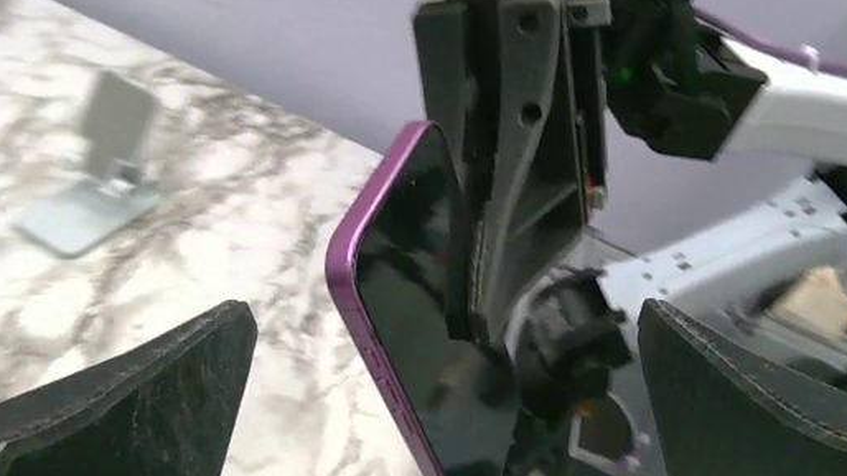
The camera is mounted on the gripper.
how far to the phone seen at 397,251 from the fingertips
Estimated at 0.032m.

